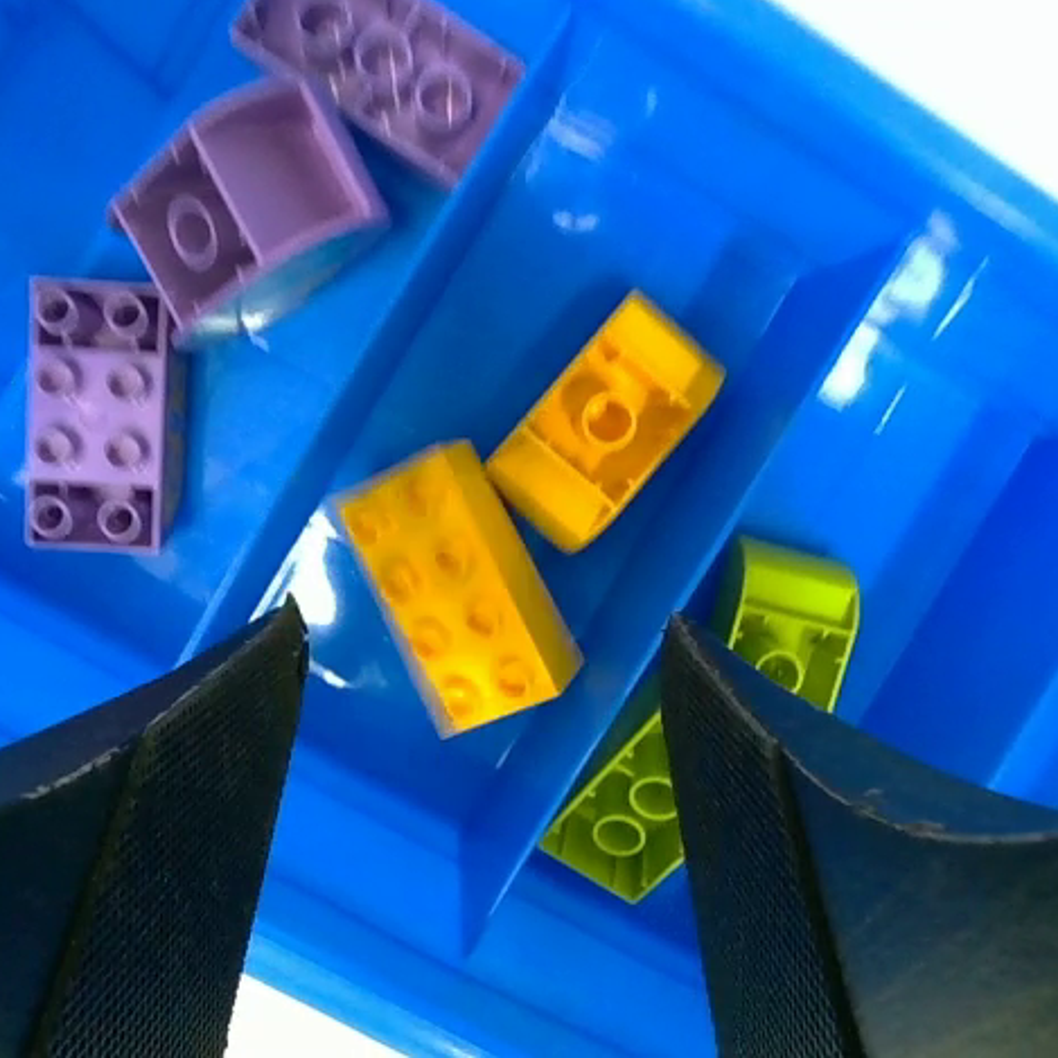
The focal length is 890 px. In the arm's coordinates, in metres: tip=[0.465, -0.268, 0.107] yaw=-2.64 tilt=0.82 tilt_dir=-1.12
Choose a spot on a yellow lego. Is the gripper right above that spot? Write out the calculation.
Yellow lego: pixel (479, 628)
Spot straight below the gripper: (477, 582)
Error right in the image ≈ 0.000 m
Error up in the image ≈ -0.010 m
Image right, in the arm's axes = (cos(yaw), sin(yaw)) = (cos(-2.64), sin(-2.64)) = (-0.877, -0.481)
Image up, in the arm's axes = (-sin(yaw), cos(yaw)) = (0.481, -0.877)
Move = error right × image right + error up × image up = 0.000 × (-0.877, -0.481) + (-0.010) × (0.481, -0.877) = (-0.005, 0.009) m
New position = tip + move = (0.465, -0.268) + (-0.005, 0.009) = (0.460, -0.259) m
Distance to move = √((-0.005)² + 0.009²) = 0.010 m
Lined up (within 0.02 m)? 0.010 < 0.02, so yes
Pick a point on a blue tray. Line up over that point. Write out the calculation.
Blue tray: pixel (975, 409)
Spot straight below the gripper: (477, 582)
Error right in the image ≈ 0.137 m
Error up in the image ≈ 0.044 m
Image right, in the arm's axes = (cos(yaw), sin(yaw)) = (cos(-2.64), sin(-2.64)) = (-0.877, -0.481)
Image up, in the arm's axes = (-sin(yaw), cos(yaw)) = (0.481, -0.877)
Move = error right × image right + error up × image up = 0.137 × (-0.877, -0.481) + 0.044 × (0.481, -0.877) = (-0.099, -0.104) m
New position = tip + move = (0.465, -0.268) + (-0.099, -0.104) = (0.366, -0.372) m
Distance to move = √((-0.099)² + (-0.104)²) = 0.144 m
Already lined up (within 0.02 m)? 0.144 ≥ 0.02, so no
